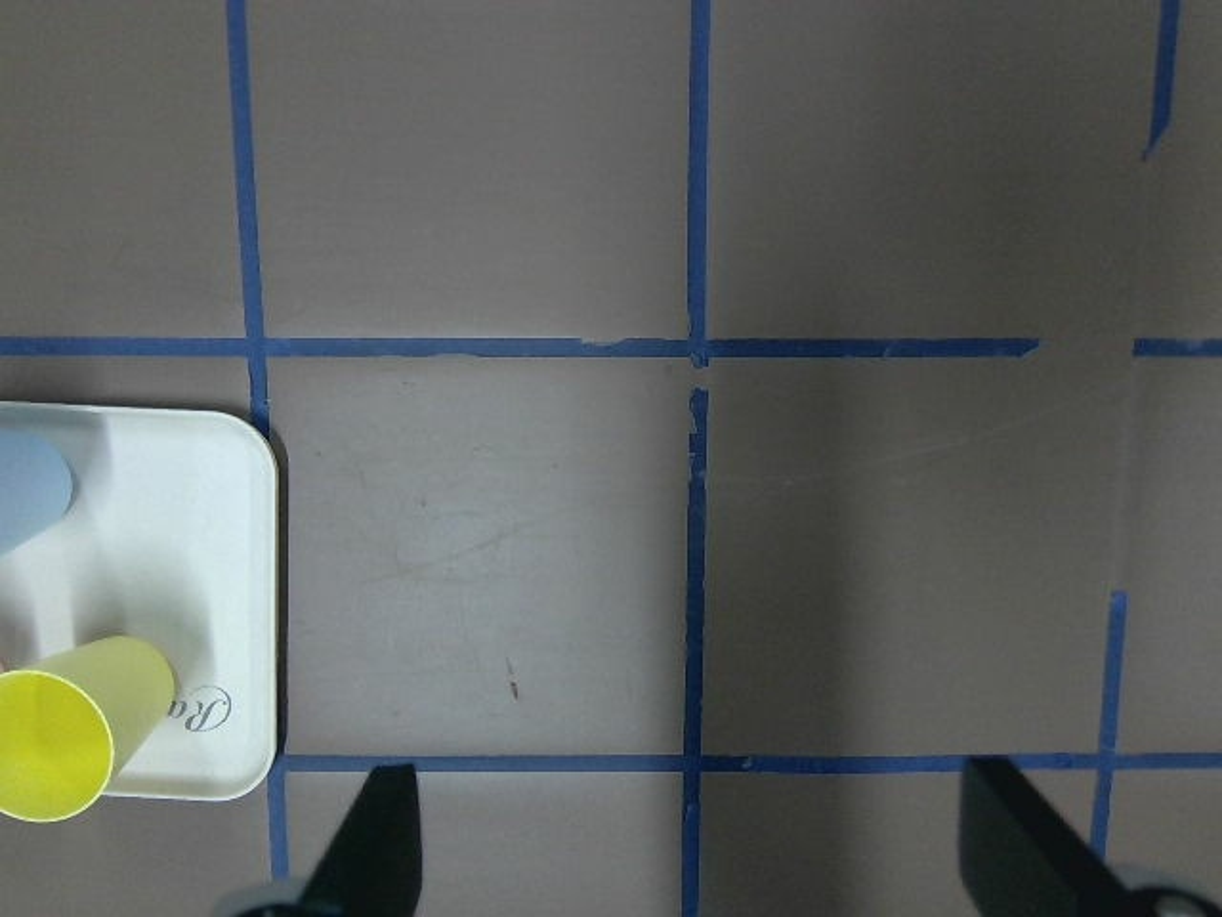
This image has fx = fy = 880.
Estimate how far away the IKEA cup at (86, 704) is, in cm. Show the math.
Real size ≈ 8.3 cm
Edges: (86, 644), (86, 807)
Apparent size = 807 - 644 = 163 px
Depth = focal length · real size / apparent size = 880 · 8.3 / 163 = 44.8 cm
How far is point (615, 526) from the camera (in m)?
0.492
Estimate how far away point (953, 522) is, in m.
0.493
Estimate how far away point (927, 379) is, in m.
0.481
